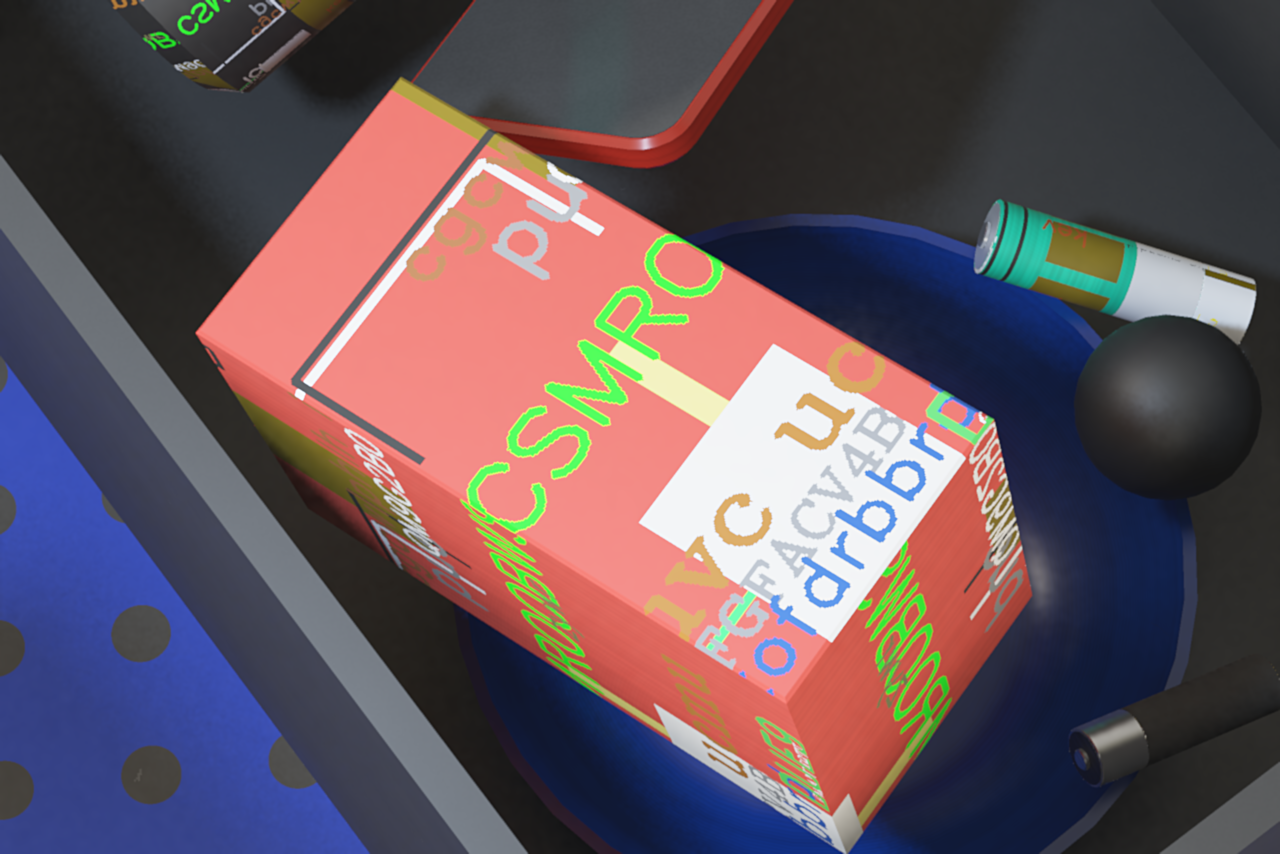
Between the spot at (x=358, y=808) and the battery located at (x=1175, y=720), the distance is 7.3 inches.
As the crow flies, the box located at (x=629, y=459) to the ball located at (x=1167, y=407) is 6.9 inches.
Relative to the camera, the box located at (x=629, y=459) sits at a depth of 28.6 inches.
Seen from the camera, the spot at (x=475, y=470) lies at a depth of 28.7 inches.
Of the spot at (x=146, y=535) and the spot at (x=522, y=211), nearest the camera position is the spot at (x=522, y=211).
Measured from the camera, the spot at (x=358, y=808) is 33.8 inches away.
